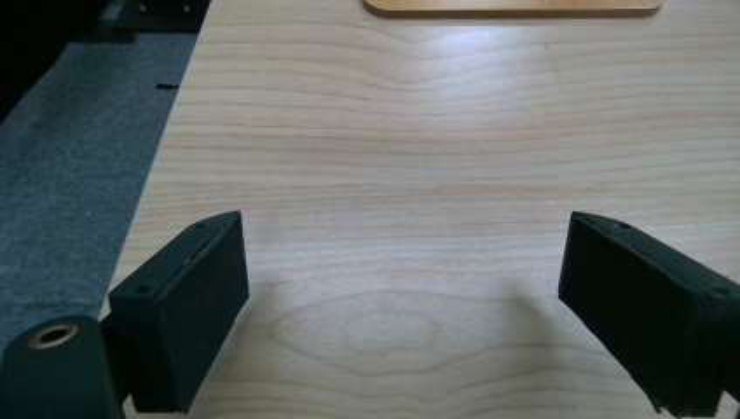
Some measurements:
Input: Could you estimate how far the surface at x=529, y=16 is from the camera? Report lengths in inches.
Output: The camera is 6.7 in from the surface at x=529, y=16.
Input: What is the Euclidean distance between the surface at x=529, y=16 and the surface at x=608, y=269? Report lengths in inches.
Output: I get 5.5 in.
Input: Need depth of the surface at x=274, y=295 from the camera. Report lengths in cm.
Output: About 10.7 cm from the camera.
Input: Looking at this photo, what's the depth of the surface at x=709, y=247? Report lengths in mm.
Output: Somewhere near 115 mm.
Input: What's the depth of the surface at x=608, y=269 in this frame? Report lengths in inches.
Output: Depth: 3.0 in.
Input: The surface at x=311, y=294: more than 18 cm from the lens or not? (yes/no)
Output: No.
